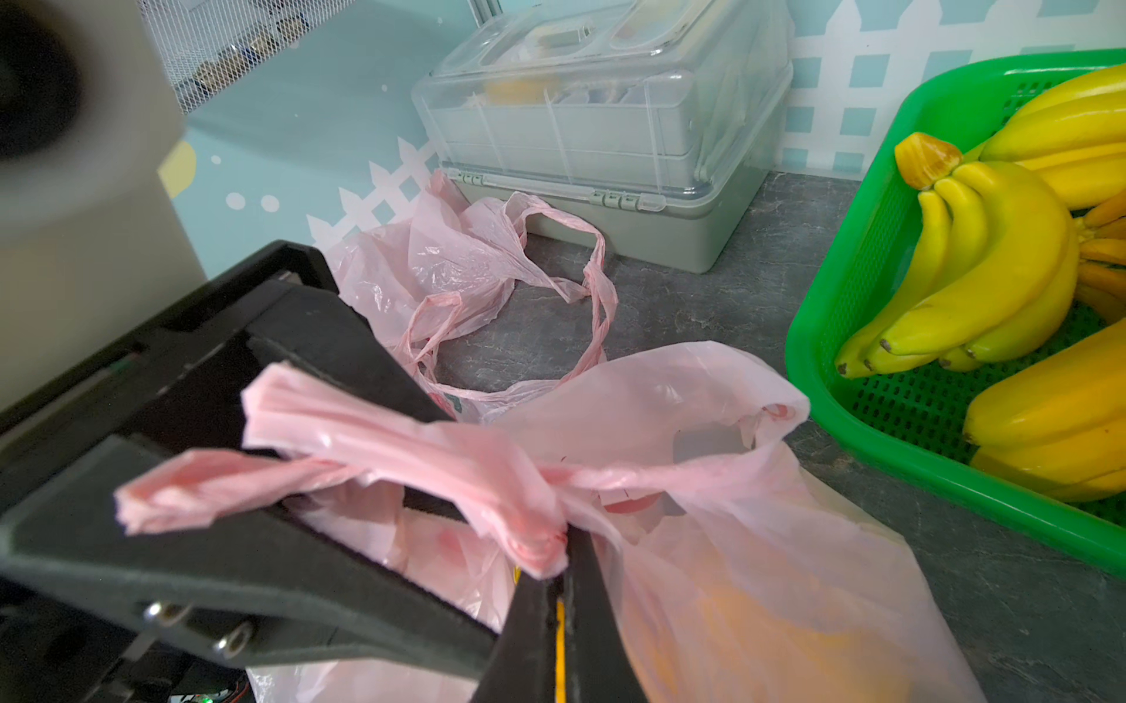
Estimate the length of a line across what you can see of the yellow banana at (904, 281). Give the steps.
Physical size ≈ 15.6 cm
Edges: (856, 377), (944, 203)
Size in the image = √((944 − 856)² + (377 − 203)²) = 195 px
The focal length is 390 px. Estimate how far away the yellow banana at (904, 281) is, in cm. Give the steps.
Distance from the camera = focal length × physical size ÷ size in the image = 390 × 15.6 ÷ 195 = 31.2 cm
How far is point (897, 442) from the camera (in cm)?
21.9
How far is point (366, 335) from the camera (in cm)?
10.8
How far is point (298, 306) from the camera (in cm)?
11.3
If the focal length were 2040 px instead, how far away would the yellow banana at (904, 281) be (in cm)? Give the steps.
Distance from the camera = focal length × physical size ÷ size in the image = 2040 × 15.6 ÷ 195 = 163.2 cm
